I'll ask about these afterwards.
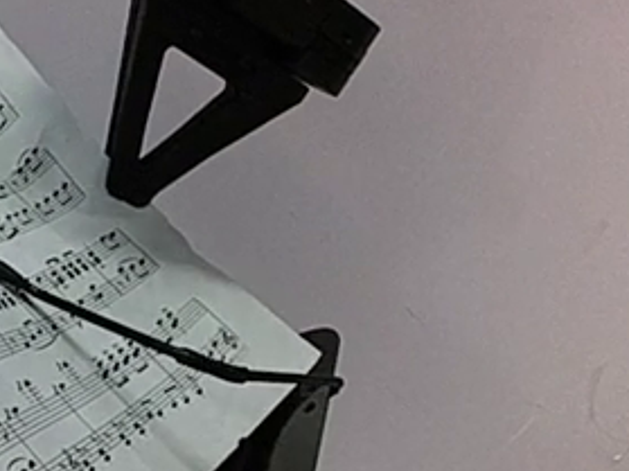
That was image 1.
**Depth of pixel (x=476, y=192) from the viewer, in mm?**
Roughly 531 millimetres.

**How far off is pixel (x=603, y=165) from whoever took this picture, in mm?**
Depth: 515 millimetres.

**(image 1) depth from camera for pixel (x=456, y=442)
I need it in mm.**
It's about 599 millimetres away.

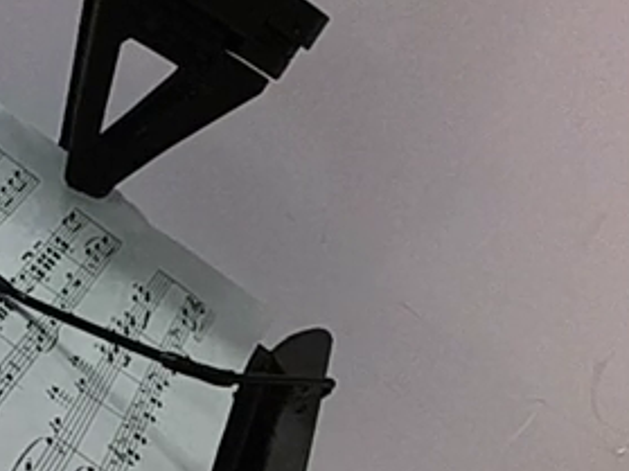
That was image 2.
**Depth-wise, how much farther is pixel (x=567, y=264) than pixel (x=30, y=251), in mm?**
Around 292 millimetres deeper.

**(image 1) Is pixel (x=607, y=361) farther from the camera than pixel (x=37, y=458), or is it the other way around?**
My answer is pixel (x=607, y=361).

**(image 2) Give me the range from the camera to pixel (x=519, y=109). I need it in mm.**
Its depth is about 507 millimetres.

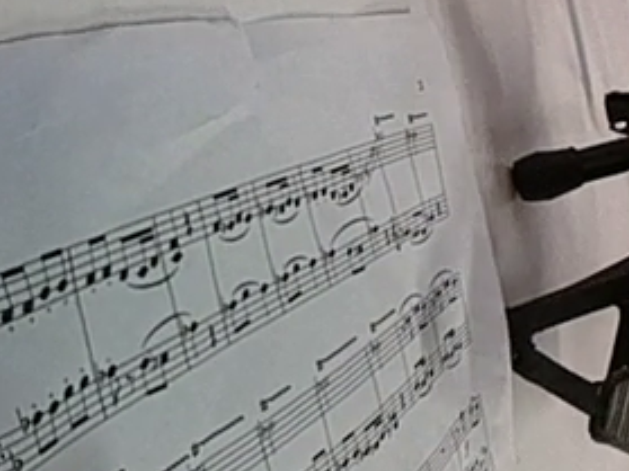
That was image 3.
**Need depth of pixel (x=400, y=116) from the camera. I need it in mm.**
It's about 218 millimetres away.

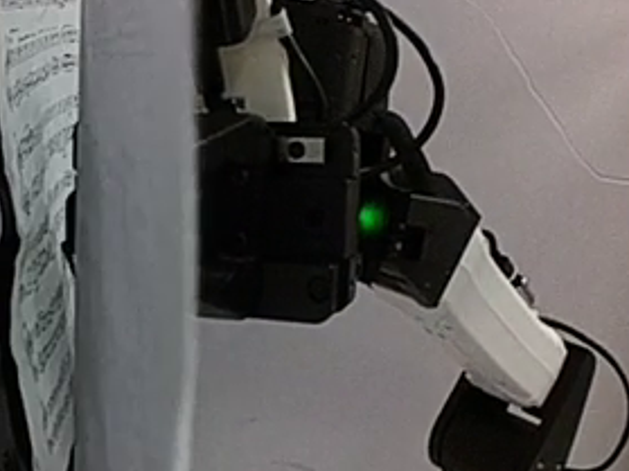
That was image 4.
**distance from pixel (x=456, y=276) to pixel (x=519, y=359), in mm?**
113 millimetres

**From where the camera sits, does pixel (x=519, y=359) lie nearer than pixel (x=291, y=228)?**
No

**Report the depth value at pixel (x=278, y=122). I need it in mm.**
It's about 263 millimetres away.

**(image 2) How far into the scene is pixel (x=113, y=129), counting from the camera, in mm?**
It's 275 millimetres away.

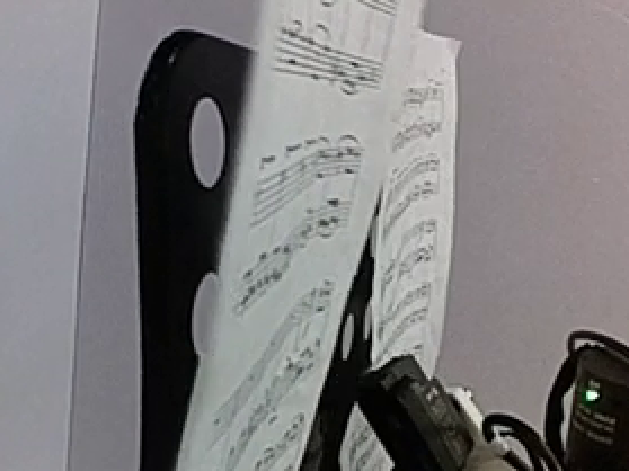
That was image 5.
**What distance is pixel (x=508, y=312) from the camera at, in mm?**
I'd estimate 749 millimetres.

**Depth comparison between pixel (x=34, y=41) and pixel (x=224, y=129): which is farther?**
It would be pixel (x=34, y=41).

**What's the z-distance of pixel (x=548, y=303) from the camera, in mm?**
Depth: 736 millimetres.

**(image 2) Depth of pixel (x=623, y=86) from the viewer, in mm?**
Pixel (x=623, y=86) sits about 494 millimetres away.

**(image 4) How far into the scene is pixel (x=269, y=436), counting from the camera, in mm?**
Roughly 806 millimetres.

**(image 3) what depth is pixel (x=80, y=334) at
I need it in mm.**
Roughly 116 millimetres from the viewpoint.

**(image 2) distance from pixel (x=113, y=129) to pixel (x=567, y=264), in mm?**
The distance is about 374 millimetres.

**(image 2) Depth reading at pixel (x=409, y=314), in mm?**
It's 565 millimetres away.

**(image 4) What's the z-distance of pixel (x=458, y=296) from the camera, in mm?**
Roughly 424 millimetres.

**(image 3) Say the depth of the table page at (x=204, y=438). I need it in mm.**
It's about 136 millimetres away.

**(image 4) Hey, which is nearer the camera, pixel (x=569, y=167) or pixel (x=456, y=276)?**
Pretty sure it's pixel (x=456, y=276).

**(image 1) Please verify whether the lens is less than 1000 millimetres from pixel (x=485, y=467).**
Yes

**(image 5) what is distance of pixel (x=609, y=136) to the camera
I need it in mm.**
About 702 millimetres from the camera.

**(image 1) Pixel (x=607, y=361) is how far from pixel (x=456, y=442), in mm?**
Somewhere around 137 millimetres.

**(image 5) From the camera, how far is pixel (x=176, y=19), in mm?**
Depth: 795 millimetres.

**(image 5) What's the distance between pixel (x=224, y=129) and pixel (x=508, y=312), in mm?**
Close to 611 millimetres.

